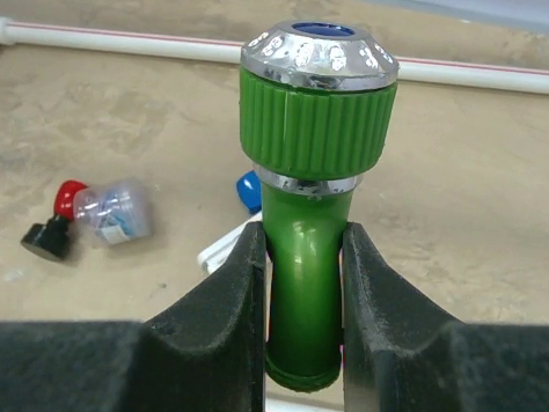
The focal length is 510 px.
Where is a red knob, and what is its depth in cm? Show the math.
Location: (73, 185)
Edges: (61, 215), (75, 181)
Apparent size = √((75 − 61)² + (215 − 181)²) = 37 px
Actual size ≈ 3.6 cm
Depth = focal length × actual size / apparent size = 510 × 3.6 / 37 = 49.6 cm
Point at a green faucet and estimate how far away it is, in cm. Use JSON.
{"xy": [319, 72], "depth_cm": 10.7}
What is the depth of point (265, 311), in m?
0.084
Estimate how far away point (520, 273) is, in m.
0.466
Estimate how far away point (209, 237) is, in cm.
49.7
